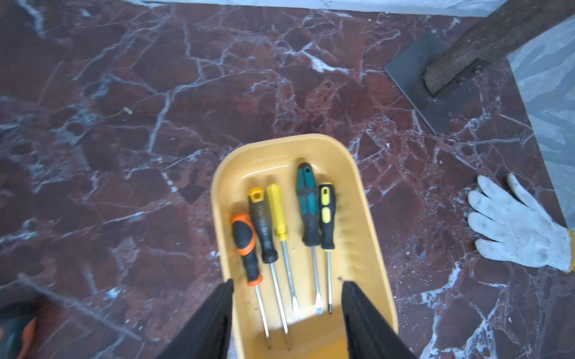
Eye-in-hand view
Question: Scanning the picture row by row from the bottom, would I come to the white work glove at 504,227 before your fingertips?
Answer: Nope.

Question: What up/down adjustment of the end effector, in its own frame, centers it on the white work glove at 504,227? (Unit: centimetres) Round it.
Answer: The up/down offset of the white work glove at 504,227 from the tool axis, in the end effector's frame, is 13 centimetres down.

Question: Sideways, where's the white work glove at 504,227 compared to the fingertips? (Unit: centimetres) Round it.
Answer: Something like 37 centimetres to the right.

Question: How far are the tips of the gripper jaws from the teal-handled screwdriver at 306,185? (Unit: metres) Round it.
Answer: Approximately 0.17 metres.

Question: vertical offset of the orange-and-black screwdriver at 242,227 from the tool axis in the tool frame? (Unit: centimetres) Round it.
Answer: Go 7 centimetres down.

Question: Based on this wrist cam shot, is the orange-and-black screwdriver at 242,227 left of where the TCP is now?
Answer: yep

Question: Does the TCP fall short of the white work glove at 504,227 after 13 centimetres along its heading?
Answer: yep

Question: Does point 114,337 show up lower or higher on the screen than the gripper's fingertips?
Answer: In the image, point 114,337 appears lower than the gripper's fingertips.

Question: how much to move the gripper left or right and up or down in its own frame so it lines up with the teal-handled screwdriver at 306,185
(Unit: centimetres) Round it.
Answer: The gripper should go 3 centimetres to the right and 4 centimetres down.

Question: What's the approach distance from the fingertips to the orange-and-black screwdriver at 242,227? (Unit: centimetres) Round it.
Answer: Approx. 13 centimetres.

